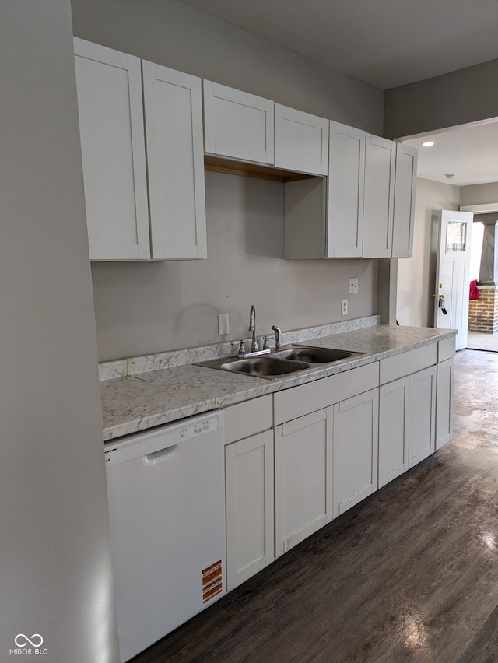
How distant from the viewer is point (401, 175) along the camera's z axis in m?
3.36

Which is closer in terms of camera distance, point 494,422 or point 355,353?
point 355,353

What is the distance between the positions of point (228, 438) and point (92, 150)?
46.9 inches

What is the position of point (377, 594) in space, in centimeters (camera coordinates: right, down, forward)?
(55, 114, 205)

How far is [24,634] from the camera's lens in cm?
114

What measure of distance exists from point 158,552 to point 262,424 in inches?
25.2

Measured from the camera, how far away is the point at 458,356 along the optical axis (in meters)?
7.22

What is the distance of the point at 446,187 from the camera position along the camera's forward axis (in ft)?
24.6

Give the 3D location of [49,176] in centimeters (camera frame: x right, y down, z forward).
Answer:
(-47, -37, 112)

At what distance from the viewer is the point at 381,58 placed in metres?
3.02

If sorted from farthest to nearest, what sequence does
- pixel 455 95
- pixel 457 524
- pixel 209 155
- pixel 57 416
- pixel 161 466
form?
pixel 455 95, pixel 457 524, pixel 209 155, pixel 161 466, pixel 57 416

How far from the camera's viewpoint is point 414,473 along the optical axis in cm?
324

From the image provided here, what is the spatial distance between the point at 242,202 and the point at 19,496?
2.00 m

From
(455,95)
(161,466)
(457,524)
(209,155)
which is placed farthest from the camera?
(455,95)

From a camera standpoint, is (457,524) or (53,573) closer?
(53,573)

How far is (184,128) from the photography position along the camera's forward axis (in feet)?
6.52

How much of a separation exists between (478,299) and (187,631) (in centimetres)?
872

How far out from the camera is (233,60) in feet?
8.36

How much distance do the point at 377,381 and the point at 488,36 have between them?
208 cm

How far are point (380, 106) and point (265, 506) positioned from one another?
121 inches

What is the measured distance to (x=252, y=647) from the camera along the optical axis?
5.81 feet

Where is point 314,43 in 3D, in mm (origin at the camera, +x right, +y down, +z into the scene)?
(385, -1689, 2779)

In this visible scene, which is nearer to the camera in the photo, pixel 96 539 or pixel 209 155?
pixel 96 539
